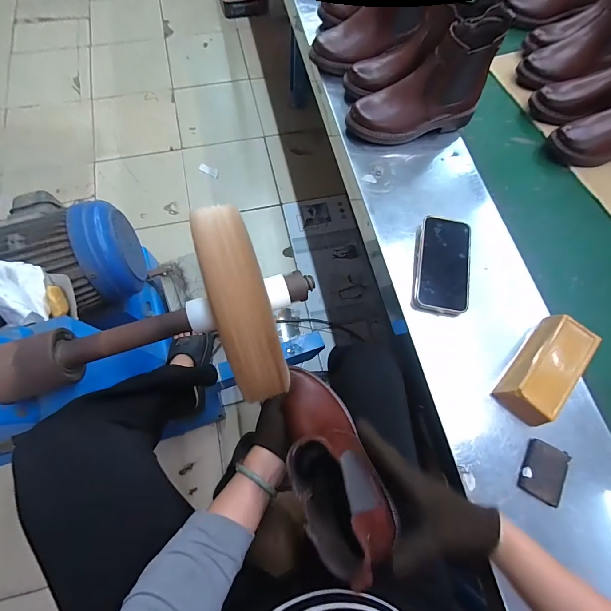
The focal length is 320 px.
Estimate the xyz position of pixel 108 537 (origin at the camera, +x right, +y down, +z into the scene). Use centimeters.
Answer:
(-21.4, 25.2, 34.6)

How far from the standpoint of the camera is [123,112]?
161.8 cm

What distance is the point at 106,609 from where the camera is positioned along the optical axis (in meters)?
0.327

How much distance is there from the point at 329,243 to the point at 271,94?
93.9 cm

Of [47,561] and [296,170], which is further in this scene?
[296,170]

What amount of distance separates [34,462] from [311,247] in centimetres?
119.7

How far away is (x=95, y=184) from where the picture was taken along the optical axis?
4.795 ft

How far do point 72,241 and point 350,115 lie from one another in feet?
1.880

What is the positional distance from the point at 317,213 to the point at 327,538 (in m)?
1.317

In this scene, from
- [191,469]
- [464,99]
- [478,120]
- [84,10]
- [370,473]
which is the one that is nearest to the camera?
[370,473]

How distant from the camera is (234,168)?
151.0 centimetres

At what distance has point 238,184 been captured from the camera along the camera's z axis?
1471 millimetres

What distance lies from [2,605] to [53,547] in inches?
45.78

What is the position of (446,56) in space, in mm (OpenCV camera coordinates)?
(223, -398, 523)

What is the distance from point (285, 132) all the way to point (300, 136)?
0.265 ft

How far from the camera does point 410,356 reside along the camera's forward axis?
500 millimetres

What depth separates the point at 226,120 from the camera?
64.19 inches

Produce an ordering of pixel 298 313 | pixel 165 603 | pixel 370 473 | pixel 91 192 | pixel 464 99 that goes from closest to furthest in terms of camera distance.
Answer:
pixel 165 603 < pixel 370 473 < pixel 464 99 < pixel 298 313 < pixel 91 192

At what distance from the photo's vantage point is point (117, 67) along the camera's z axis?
1730 mm

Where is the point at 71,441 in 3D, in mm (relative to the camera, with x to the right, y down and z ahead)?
(-250, 145, 338)

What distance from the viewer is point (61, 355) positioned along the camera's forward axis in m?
0.388

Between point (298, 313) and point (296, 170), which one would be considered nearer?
point (298, 313)

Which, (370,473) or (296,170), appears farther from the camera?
(296,170)
